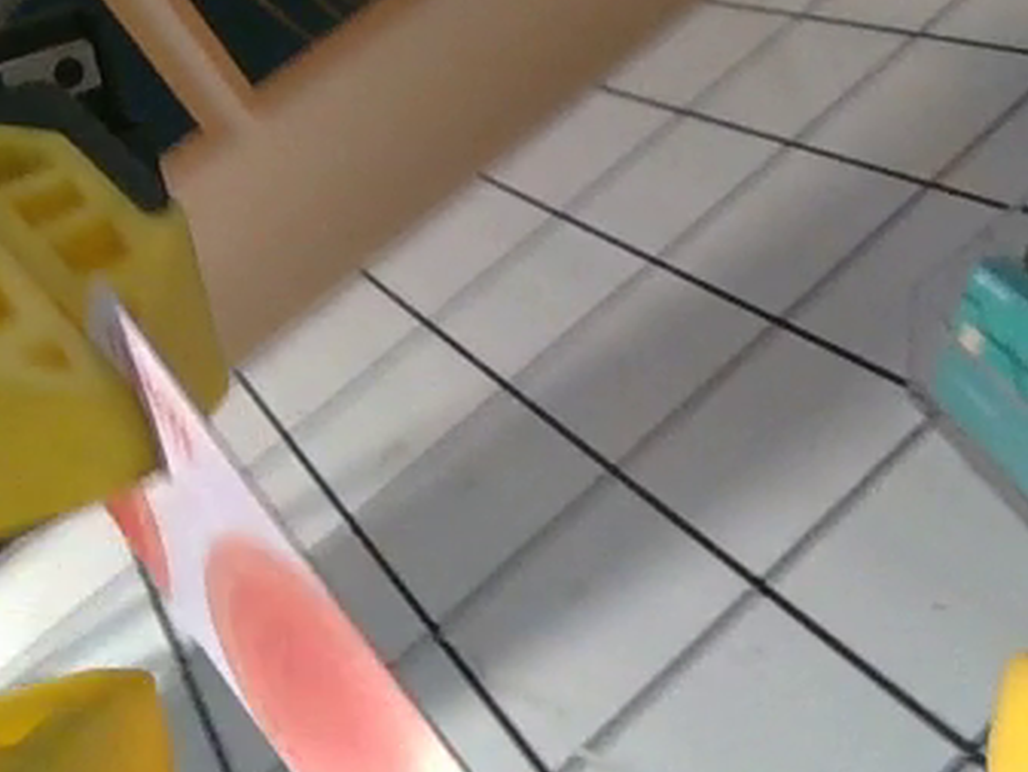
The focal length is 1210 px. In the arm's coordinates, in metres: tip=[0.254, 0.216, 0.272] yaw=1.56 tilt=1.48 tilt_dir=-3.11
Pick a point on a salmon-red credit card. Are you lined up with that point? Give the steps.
Salmon-red credit card: pixel (373, 764)
Spot straight below the gripper: below the picture
Error right in the picture ~ -0.041 m
Error up in the picture ~ 0.031 m
Picture right, in the arm's axes = (cos(yaw), sin(yaw)) = (cos(1.56), sin(1.56)) = (0.011, 1.000)
Picture up, in the arm's axes = (-sin(yaw), cos(yaw)) = (-1.000, 0.011)
Move = error right * picture right + error up * picture up = -0.041 * (0.011, 1.000) + 0.031 * (-1.000, 0.011) = (-0.031, -0.041) m
Target = tip + move = (0.254, 0.216) + (-0.031, -0.041) = (0.223, 0.175) m
Length of the move = sqrt((-0.031)**2 + (-0.041)**2) = 0.051 m
Lined up (within 0.02 m)? 0.051 >= 0.02, so no
